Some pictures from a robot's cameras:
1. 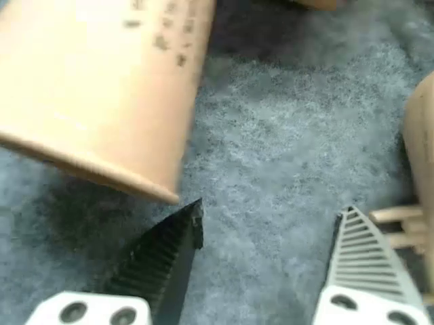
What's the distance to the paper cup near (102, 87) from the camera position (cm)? That's 7.2 centimeters.
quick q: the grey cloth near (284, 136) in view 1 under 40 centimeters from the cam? yes
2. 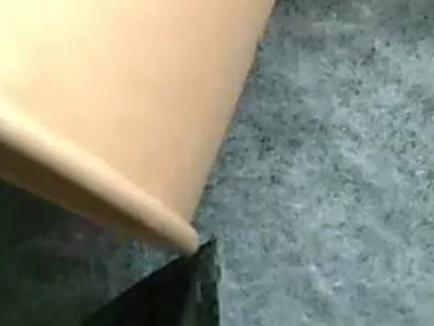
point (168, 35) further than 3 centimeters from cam yes
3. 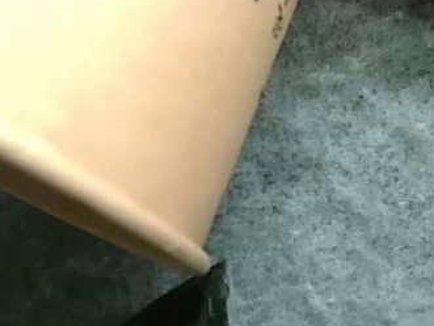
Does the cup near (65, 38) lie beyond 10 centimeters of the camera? no
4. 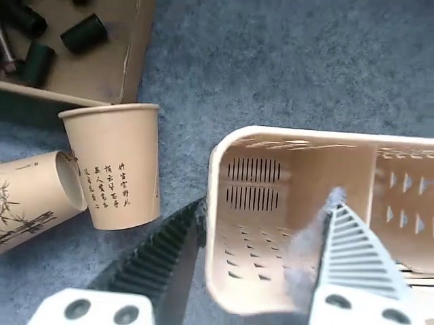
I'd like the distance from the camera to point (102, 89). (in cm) Maybe 27.6 centimeters.
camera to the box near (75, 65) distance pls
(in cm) Roughly 27.4 centimeters.
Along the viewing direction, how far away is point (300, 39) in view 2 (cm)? 14.1 centimeters from the camera.
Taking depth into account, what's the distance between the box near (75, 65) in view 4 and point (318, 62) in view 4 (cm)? Roughly 22.0 centimeters in a straight line.
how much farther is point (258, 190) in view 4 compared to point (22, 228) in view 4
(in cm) Close to 4.6 centimeters.
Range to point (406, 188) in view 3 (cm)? Roughly 13.8 centimeters.
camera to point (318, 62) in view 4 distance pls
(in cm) 28.3 centimeters from the camera.
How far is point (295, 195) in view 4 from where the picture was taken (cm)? Roughly 25.3 centimeters.
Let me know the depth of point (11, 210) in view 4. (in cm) Maybe 21.7 centimeters.
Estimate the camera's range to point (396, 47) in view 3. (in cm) I'd estimate 14.3 centimeters.
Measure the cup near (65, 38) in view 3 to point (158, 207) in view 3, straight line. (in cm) 2.2 centimeters or so.
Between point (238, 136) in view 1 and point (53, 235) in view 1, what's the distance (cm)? The distance is about 9.1 centimeters.
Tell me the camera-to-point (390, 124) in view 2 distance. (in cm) About 13.9 centimeters.
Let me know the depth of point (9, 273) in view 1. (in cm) Approximately 12.8 centimeters.
